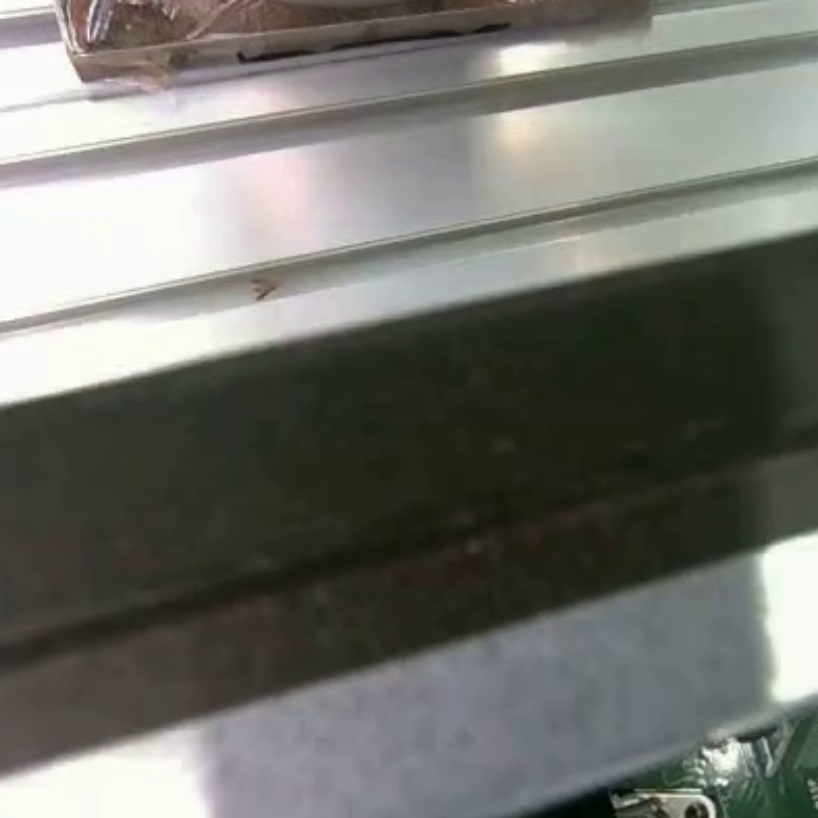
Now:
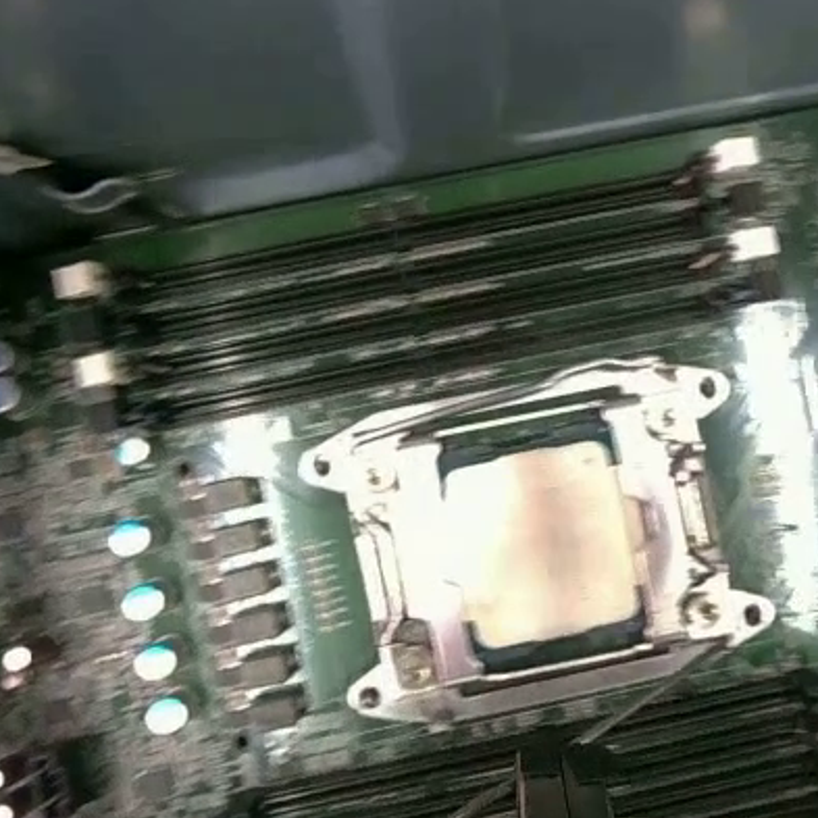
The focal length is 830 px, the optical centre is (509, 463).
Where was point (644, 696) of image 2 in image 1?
out of view
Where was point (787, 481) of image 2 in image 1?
out of view
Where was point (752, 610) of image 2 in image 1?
out of view
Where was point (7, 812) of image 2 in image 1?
out of view
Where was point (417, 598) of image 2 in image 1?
out of view
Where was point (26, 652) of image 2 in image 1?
out of view
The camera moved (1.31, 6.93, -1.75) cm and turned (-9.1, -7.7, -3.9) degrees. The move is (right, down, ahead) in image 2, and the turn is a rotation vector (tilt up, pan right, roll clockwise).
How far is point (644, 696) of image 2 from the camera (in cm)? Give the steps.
Match in image 1: out of view, so can't triangulate
Estimated depth: about 19.8 cm
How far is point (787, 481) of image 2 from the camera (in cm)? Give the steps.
Match in image 1: out of view, so can't triangulate
Estimated depth: about 20.2 cm
